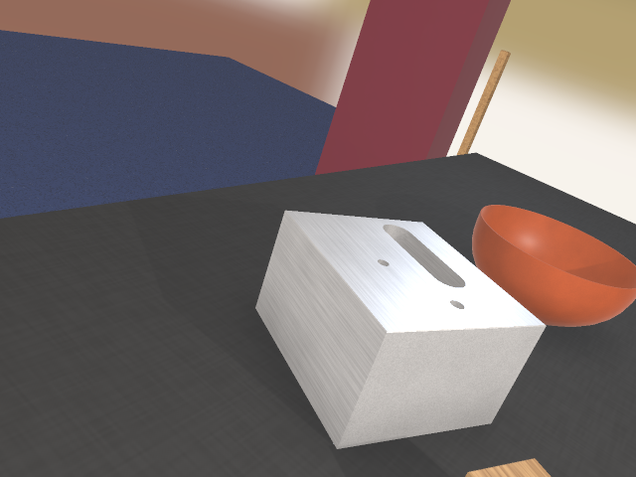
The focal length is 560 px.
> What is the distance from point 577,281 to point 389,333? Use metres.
Approx. 0.246 meters.
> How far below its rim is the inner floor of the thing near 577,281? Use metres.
Approx. 0.057 meters.
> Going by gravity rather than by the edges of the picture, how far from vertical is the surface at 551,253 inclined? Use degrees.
Approx. 25 deg.
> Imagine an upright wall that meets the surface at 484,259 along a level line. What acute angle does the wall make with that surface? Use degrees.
Approx. 20 deg.
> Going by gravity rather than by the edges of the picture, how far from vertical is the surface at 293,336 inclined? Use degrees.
Approx. 0 deg.
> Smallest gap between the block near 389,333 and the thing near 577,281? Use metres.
Approx. 0.094 meters.
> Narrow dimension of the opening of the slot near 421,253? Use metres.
Approx. 0.022 meters.
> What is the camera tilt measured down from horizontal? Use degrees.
Approx. 24 deg.
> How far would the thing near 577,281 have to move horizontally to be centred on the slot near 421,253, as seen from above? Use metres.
Approx. 0.212 meters.
